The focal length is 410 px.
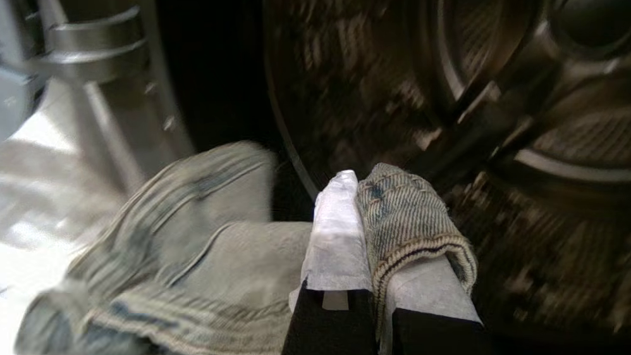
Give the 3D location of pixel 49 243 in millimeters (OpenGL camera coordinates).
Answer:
(-472, -117, -733)

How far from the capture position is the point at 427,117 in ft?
2.359

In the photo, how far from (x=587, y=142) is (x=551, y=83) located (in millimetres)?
108

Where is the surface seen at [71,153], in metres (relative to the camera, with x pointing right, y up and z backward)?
(-0.490, 0.047, -0.837)

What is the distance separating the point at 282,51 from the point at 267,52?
4.3cm

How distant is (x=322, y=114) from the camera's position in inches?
21.03

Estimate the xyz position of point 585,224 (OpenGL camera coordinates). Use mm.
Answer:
(368, -63, -532)

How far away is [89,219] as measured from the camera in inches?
30.35

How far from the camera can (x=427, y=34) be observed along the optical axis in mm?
663

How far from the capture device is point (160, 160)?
416 millimetres

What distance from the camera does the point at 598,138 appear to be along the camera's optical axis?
0.595 m

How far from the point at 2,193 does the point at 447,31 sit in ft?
2.771

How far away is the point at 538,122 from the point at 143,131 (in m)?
0.579

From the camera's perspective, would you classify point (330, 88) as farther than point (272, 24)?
Yes

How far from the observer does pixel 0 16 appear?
11.01 inches

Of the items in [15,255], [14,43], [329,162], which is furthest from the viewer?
[15,255]

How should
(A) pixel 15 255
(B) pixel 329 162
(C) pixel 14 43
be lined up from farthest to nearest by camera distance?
(A) pixel 15 255 → (B) pixel 329 162 → (C) pixel 14 43

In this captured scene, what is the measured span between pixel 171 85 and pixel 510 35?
1.687ft

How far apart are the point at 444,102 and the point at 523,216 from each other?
23.9 centimetres

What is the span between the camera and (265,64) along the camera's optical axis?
39.9cm

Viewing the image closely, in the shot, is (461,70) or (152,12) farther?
(461,70)

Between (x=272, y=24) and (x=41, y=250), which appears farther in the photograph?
(x=41, y=250)

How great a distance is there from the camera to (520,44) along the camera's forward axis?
606 mm
